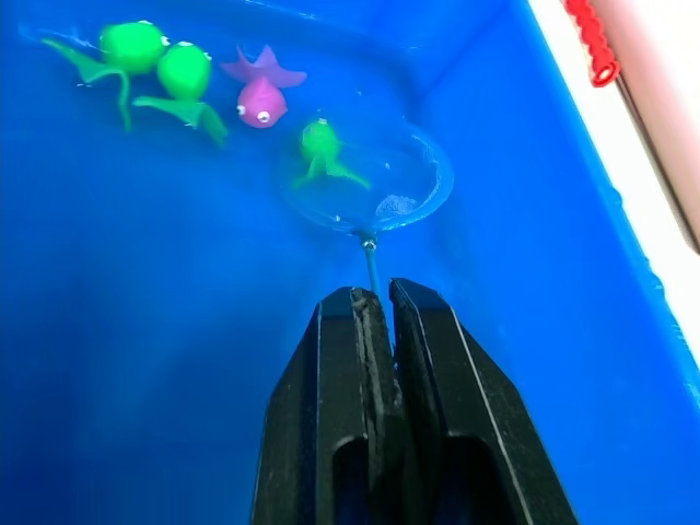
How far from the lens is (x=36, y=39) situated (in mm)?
152

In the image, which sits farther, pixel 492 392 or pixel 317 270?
pixel 317 270

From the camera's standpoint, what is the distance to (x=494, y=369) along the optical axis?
0.218 ft

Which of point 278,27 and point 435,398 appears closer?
point 435,398

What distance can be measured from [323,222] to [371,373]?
100mm

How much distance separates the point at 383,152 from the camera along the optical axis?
18.2 centimetres

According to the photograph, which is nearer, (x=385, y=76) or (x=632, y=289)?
(x=632, y=289)

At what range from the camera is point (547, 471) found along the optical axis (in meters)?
0.056

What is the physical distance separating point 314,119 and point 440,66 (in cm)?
7.4

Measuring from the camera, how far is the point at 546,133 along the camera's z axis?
0.542ft

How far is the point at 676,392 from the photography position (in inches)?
4.92

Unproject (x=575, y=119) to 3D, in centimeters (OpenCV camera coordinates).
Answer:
(8.1, -5.0, 15.4)

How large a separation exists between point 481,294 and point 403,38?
134 mm

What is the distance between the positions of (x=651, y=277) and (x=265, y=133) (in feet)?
0.491

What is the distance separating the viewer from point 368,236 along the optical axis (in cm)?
15.2

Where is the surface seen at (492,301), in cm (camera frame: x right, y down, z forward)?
(6.0, 1.8, 18.3)

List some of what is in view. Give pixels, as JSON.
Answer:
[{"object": "net", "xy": [373, 188]}]

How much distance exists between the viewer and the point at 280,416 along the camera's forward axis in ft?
0.200
